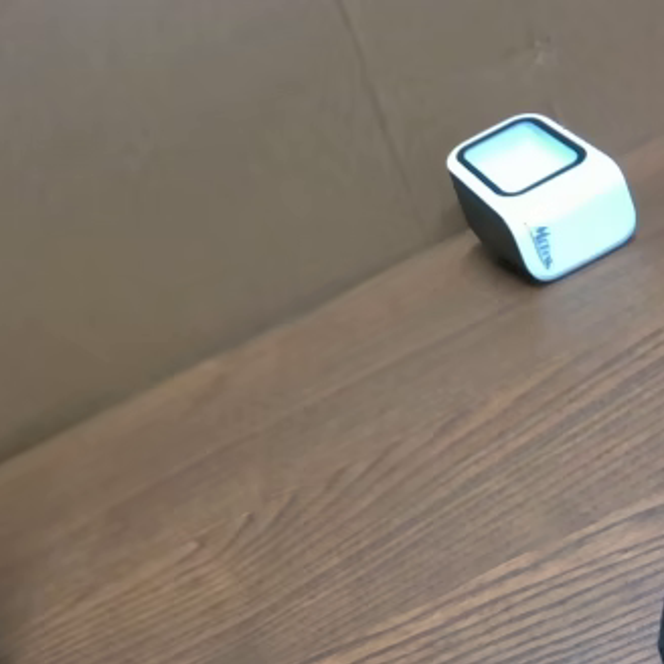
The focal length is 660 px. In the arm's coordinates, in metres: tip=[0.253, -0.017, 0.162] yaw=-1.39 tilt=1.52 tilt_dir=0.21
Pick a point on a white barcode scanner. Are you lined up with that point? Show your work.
White barcode scanner: at (543, 197)
Where the gripper would land if lowered vertically: below the picture
Offset right in the picture ≈ 0.131 m
Offset up in the picture ≈ 0.395 m
Picture right, in the arm's axes = (cos(yaw), sin(yaw)) = (cos(-1.39), sin(-1.39)) = (0.180, -0.984)
Picture up, in the arm's axes = (-sin(yaw), cos(yaw)) = (0.984, 0.180)
Move = offset right * picture right + offset up * picture up = 0.131 * (0.180, -0.984) + 0.395 * (0.984, 0.180) = (0.412, -0.058) m
Target = tip + move = (0.253, -0.017) + (0.412, -0.058) = (0.665, -0.075) m
Distance to move = sqrt(0.412^2 + (-0.058)^2) = 0.416 m
Lined up (within 0.02 m)? 0.416 >= 0.02, so no
